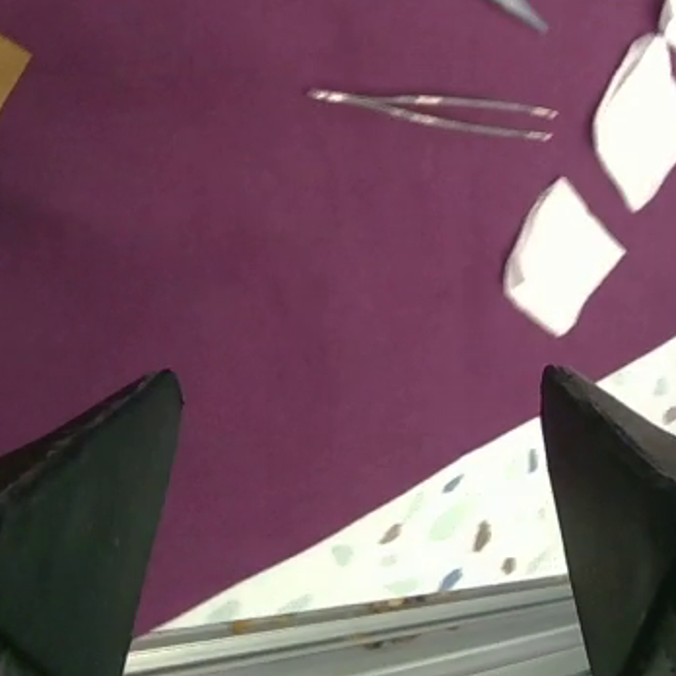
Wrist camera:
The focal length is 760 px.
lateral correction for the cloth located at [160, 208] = left
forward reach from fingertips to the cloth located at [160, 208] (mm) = 64
